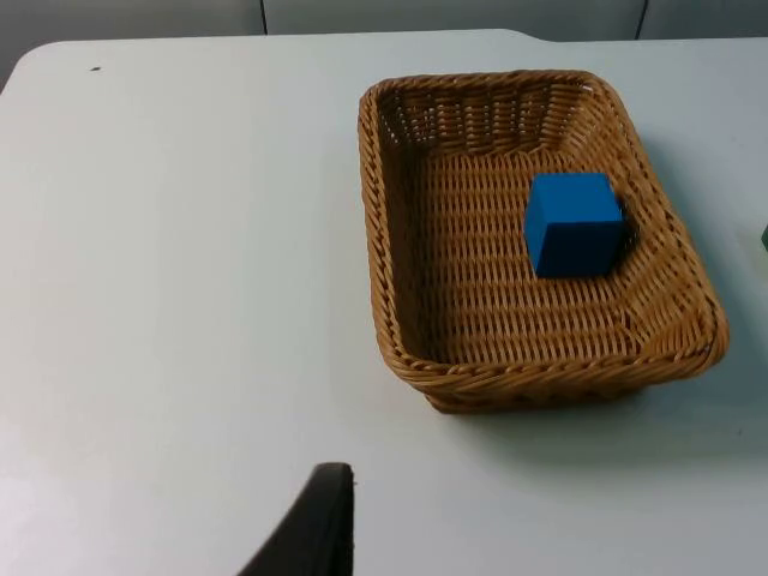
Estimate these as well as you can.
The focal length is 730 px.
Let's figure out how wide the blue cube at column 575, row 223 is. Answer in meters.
Best guess: 0.070 meters.
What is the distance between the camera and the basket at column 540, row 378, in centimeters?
39.7 centimeters.
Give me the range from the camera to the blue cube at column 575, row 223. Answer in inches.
Roughly 18.9 inches from the viewpoint.
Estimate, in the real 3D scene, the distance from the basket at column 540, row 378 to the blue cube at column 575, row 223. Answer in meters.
About 0.130 meters.
